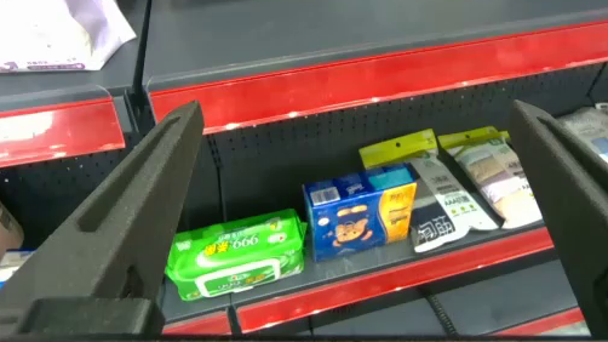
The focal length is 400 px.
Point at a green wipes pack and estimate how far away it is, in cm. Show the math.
Pixel: (233, 256)
Opposite edges: (230, 222), (244, 290)
Apparent span = √((244 − 230)² + (290 − 222)²) = 69 px
True span ≈ 10.3 cm
Distance = focal length × true span ÷ apparent span = 400 × 10.3 ÷ 69 = 59.7 cm
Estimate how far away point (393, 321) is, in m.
0.95
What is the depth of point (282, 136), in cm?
76.1
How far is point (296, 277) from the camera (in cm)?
62.0
